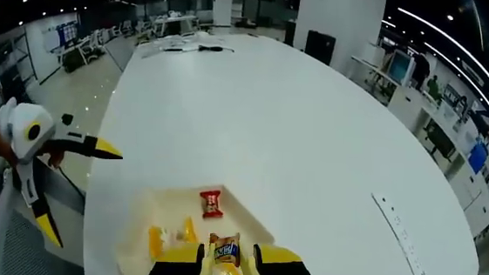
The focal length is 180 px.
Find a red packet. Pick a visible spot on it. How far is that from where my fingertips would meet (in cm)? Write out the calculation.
Where the fingertips would meet: pixel (246, 237), depth ≈ 12.8 cm
Red packet: pixel (210, 197), depth ≈ 27.3 cm
Ahead = object depth - fingertip depth = 27.3 - 12.8 = 14.5 cm
Right of the fingertips ≈ -4.3 cm
Down from the fingertips ≈ -0.1 cm
Total distance = √(ahead² + right² + down²) = √(14.5² + (-4.3)² + (-0.1)²) = 15.1 cm
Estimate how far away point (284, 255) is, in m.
0.08
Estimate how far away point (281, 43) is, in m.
1.29
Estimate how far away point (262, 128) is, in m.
0.44
